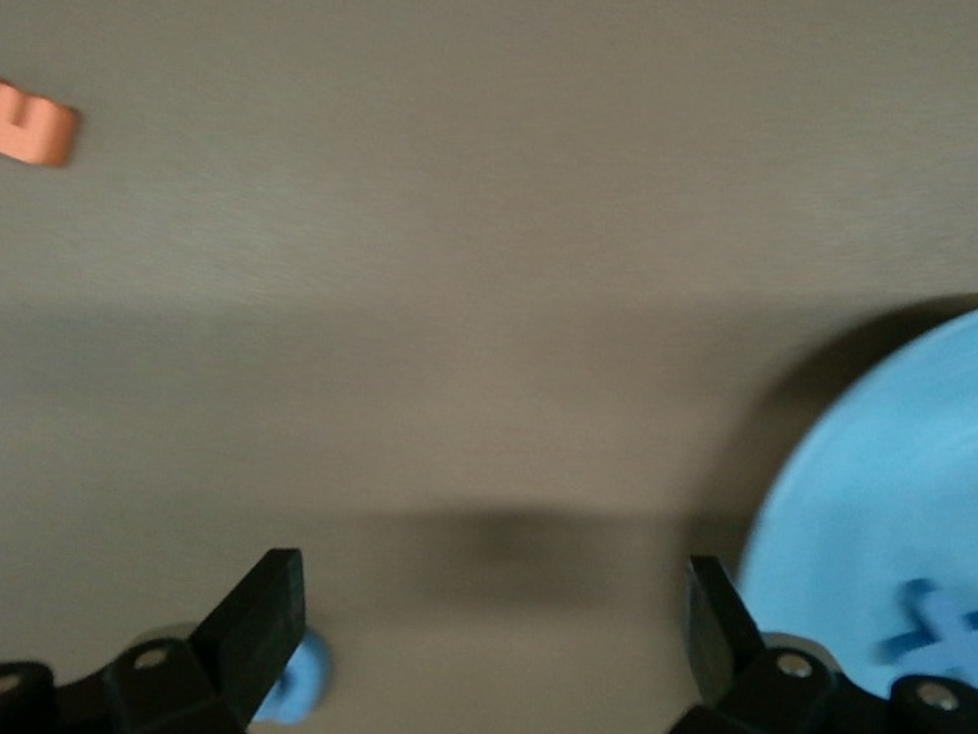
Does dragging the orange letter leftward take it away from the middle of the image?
yes

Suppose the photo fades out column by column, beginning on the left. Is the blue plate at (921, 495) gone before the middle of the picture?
no

